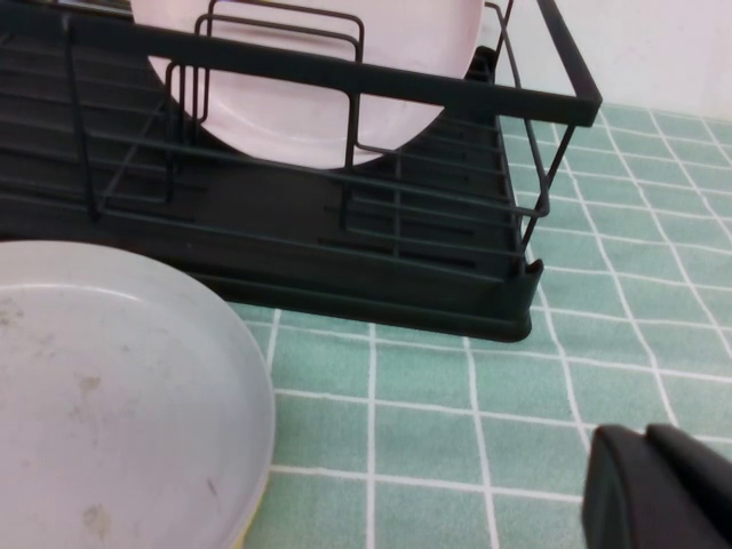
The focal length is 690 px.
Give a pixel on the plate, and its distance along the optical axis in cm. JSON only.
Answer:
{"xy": [104, 400], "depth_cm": 27.6}

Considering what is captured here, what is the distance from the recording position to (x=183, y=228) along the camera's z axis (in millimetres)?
351

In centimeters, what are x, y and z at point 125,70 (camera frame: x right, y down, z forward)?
(-15.0, -13.7, 45.0)

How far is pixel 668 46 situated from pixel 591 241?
226 mm

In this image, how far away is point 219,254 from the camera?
0.342 metres

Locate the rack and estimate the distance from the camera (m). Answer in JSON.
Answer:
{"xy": [378, 86], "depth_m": 0.285}

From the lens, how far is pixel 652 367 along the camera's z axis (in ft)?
1.146

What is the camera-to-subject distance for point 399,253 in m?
0.369

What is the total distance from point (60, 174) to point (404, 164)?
19.4 centimetres

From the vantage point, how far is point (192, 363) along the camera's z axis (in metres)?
0.290

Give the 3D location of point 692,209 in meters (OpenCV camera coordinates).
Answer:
(0.226, -0.049, 0.469)

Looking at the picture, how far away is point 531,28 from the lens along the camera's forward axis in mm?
531

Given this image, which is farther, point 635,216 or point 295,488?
point 635,216

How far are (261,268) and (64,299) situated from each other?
0.089m

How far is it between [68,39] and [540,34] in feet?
1.238

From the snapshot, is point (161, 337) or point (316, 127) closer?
point (161, 337)

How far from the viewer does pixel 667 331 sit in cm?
37.3

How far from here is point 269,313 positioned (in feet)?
1.089
